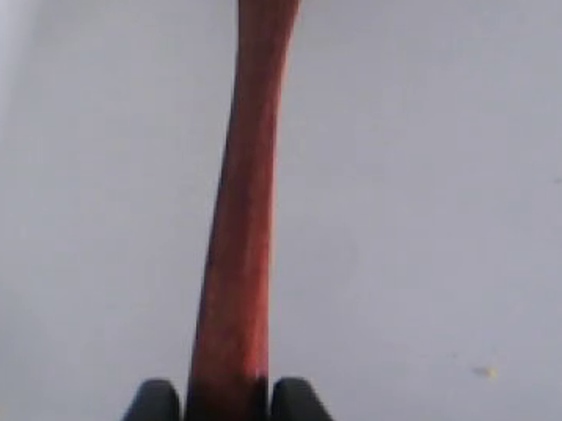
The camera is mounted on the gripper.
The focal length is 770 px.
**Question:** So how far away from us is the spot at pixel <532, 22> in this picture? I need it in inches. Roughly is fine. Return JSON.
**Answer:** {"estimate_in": 6}

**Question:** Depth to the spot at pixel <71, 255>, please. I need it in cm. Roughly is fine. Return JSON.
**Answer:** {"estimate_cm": 16}

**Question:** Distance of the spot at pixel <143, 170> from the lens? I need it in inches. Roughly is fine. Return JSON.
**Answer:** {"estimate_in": 6}

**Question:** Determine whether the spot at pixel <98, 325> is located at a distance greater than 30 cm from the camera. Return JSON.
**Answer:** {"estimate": false}

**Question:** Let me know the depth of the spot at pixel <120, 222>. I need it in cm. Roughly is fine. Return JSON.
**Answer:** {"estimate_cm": 16}

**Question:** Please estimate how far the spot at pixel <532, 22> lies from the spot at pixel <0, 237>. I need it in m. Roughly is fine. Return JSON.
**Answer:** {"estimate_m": 0.12}

